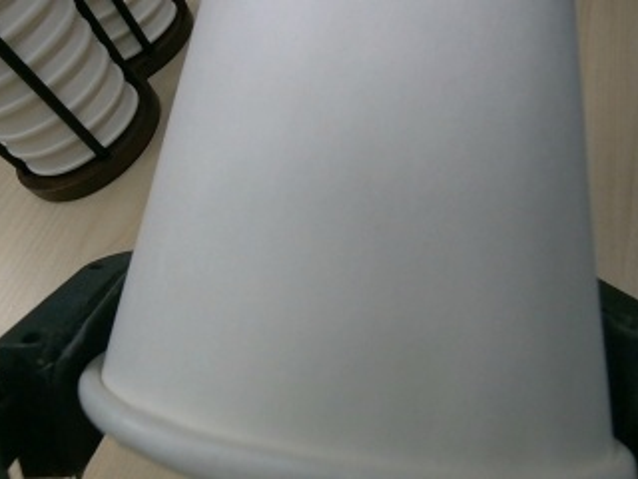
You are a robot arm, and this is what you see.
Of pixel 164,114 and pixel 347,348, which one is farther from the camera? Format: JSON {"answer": "pixel 164,114"}
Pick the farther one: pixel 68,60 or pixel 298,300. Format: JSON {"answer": "pixel 68,60"}
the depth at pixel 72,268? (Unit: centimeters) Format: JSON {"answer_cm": 22.9}
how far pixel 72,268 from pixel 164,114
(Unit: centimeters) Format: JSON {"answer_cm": 11.6}
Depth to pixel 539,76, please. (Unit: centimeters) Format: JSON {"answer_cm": 5.9}
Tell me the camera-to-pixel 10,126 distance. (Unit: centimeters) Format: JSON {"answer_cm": 22.2}
